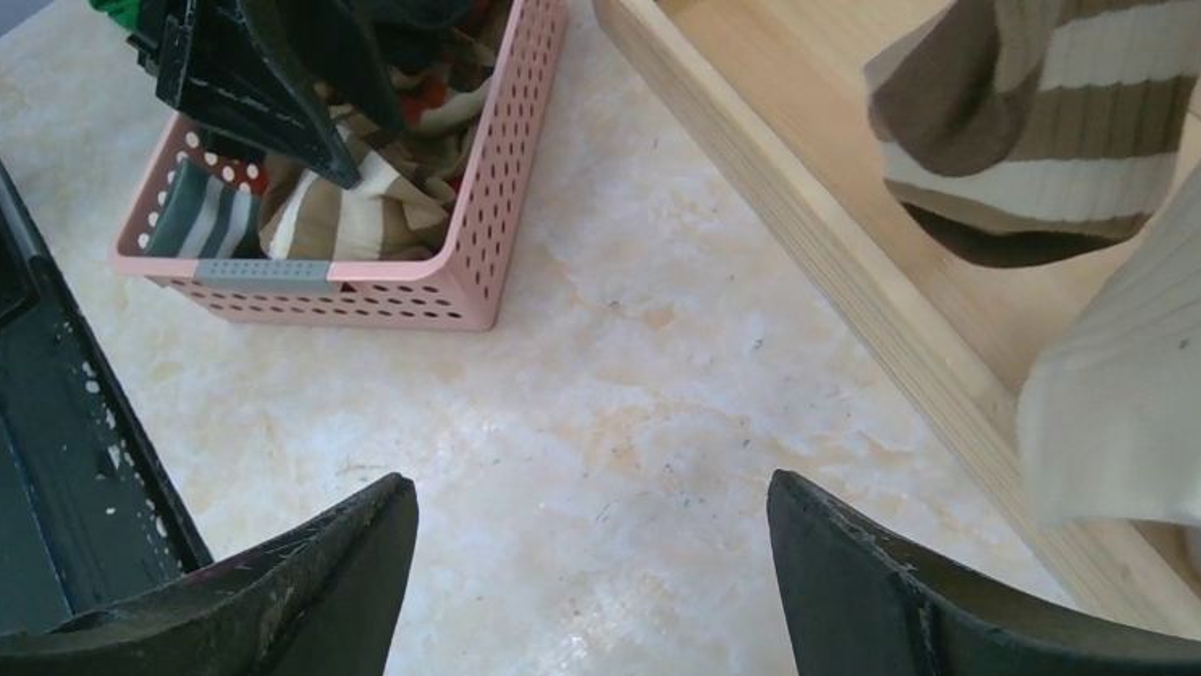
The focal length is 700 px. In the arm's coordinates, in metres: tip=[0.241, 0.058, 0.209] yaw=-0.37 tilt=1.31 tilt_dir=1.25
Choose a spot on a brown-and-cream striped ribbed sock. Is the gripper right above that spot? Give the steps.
Brown-and-cream striped ribbed sock: at (1030, 92)
Going straight down, the gripper lands at: (673, 613)
Error right in the picture ≈ 0.084 m
Error up in the picture ≈ 0.053 m
Picture right, in the arm's axes = (cos(yaw), sin(yaw)) = (cos(-0.37), sin(-0.37)) = (0.932, -0.362)
Picture up, in the arm's axes = (-sin(yaw), cos(yaw)) = (0.362, 0.932)
Move = error right × picture right + error up × picture up = 0.084 × (0.932, -0.362) + 0.053 × (0.362, 0.932) = (0.097, 0.019) m
Target = tip + move = (0.241, 0.058) + (0.097, 0.019) = (0.338, 0.077) m
Distance to move = √(0.097² + 0.019²) = 0.099 m
Lined up (within 0.02 m)? 0.099 ≥ 0.02, so no
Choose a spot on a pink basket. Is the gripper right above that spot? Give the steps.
Pink basket: at (440, 291)
Going straight down, the gripper lands at: (673, 613)
Error right in the picture ≈ -0.111 m
Error up in the picture ≈ 0.155 m
Picture right, in the arm's axes = (cos(yaw), sin(yaw)) = (cos(-0.37), sin(-0.37)) = (0.932, -0.362)
Picture up, in the arm's axes = (-sin(yaw), cos(yaw)) = (0.362, 0.932)
Move = error right × picture right + error up × picture up = -0.111 × (0.932, -0.362) + 0.155 × (0.362, 0.932) = (-0.047, 0.185) m
Target = tip + move = (0.241, 0.058) + (-0.047, 0.185) = (0.194, 0.243) m
Distance to move = √((-0.047)² + 0.185²) = 0.191 m
Lined up (within 0.02 m)? 0.191 ≥ 0.02, so no
